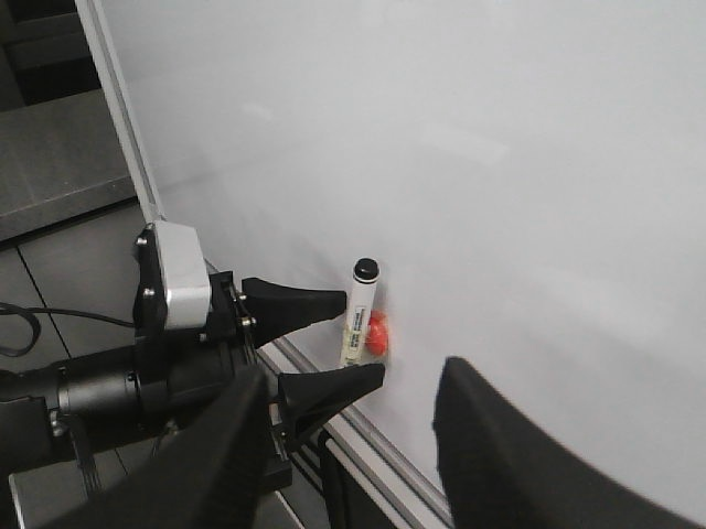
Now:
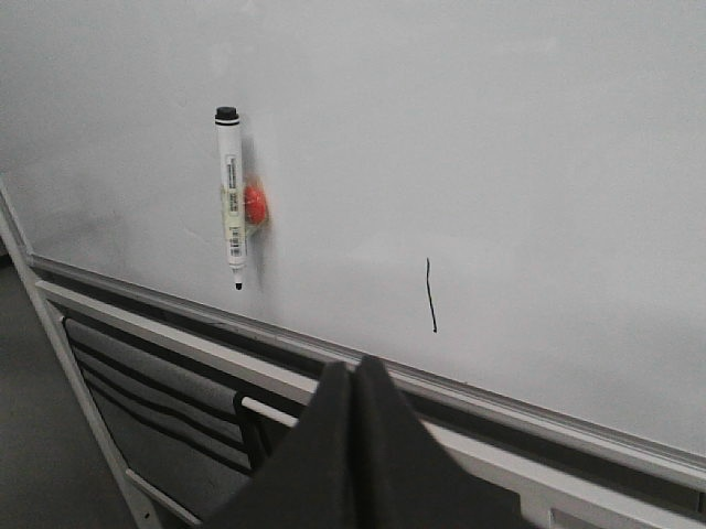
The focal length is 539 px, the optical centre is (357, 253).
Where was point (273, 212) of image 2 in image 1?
[392, 349]
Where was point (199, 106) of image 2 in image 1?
[338, 222]
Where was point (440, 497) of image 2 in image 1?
on the gripper
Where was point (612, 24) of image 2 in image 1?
out of view
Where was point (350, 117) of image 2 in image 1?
[502, 336]
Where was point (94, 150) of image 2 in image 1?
[228, 189]
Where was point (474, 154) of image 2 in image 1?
[643, 463]
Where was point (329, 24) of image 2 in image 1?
[503, 248]
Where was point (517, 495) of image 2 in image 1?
out of view
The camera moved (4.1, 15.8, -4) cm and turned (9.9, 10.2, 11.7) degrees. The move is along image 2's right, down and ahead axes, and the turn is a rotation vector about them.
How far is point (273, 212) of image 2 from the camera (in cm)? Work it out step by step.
Match in image 1: (392, 349)
Lens distortion: small
With the camera's turn undone = (392, 349) rotated by (-9.9, -10.2, -11.7) degrees = (325, 449)
Disparity in y = 449 - 212 = 237 px
Pixels from centre = 449 - 253 = 196 px
Depth = (focal length × move down - pixels from centre × move ahead) / disparity = (539 × 15.8 - 196 × (-4)) / 237 = (8516.2 - (-784)) / 237 = 9300.2 / 237 = 39.2 cm
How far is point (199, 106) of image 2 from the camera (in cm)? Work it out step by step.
Match in image 1: (338, 222)
Lens distortion: small
With the camera's turn undone = (338, 222) rotated by (-9.9, -10.2, -11.7) degrees = (244, 330)
Disparity in y = 330 - 106 = 224 px
Pixels from centre = 330 - 253 = 77 px
Depth = (focal length × move down - pixels from centre × move ahead) / disparity = (539 × 15.8 - 77 × (-4)) / 224 = (8516.2 - (-308)) / 224 = 8824.2 / 224 = 39.4 cm
